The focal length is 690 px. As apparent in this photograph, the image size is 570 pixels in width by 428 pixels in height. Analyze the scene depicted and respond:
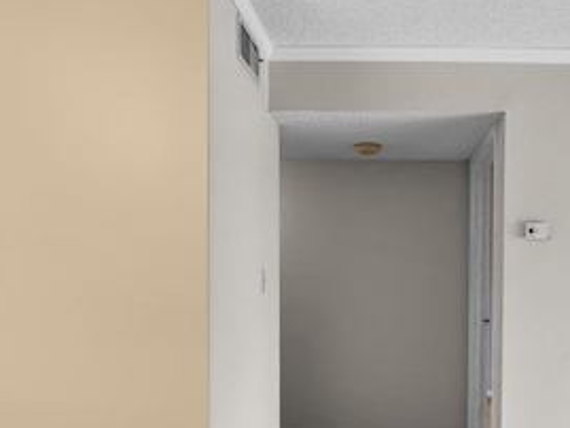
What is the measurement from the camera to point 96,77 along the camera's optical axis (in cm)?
259

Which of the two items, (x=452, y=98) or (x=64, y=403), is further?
(x=452, y=98)

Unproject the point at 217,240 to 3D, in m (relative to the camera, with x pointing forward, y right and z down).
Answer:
(2.63, -0.24, 0.10)

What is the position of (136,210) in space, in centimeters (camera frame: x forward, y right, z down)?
(254, -50, 0)

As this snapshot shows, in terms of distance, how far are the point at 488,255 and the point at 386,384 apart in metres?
1.29

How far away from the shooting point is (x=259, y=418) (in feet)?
11.2

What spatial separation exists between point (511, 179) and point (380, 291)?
2013mm

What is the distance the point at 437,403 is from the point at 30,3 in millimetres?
3942

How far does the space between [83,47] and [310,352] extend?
336 centimetres

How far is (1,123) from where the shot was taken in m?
2.63

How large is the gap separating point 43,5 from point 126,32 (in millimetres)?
306

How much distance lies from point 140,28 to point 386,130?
1.93 metres

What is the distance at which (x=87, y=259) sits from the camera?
2561mm

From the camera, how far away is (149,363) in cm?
251

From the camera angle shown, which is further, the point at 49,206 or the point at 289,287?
the point at 289,287

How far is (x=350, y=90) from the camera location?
12.2ft

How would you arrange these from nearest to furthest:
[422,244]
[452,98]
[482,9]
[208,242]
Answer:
[208,242], [482,9], [452,98], [422,244]

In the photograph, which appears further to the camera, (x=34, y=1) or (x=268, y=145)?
(x=268, y=145)

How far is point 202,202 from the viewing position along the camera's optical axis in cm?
250

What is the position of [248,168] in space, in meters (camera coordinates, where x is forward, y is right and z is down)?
(3.24, -0.15, -0.20)

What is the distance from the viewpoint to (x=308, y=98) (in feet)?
12.2

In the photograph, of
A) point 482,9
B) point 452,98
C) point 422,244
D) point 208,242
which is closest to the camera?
point 208,242

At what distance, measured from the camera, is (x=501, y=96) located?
3.59 meters
